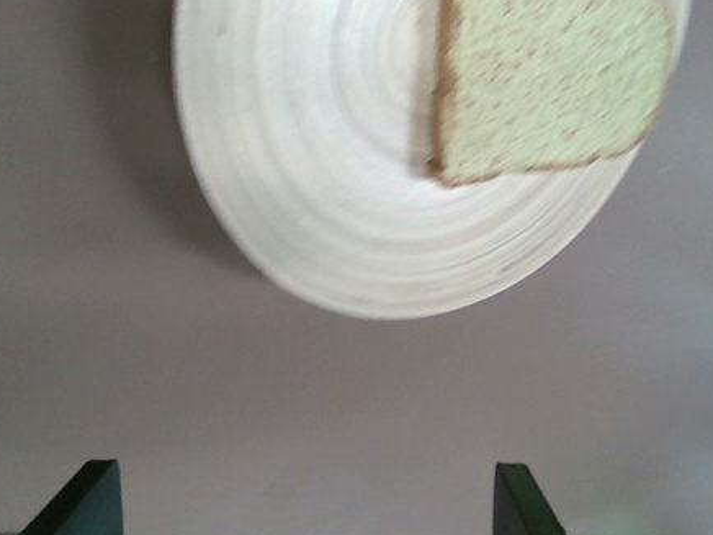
camera proximity the point at 442,480 vs the point at 257,463 - The point at 257,463
the point at 128,282 distance to camera - 33 centimeters
true distance the point at 43,59 to the point at 128,234 - 9 centimeters
closest to lens, the point at 159,218 or the point at 0,31 - The point at 0,31
farther object (the point at 128,234 | the point at 43,59) - The point at 128,234
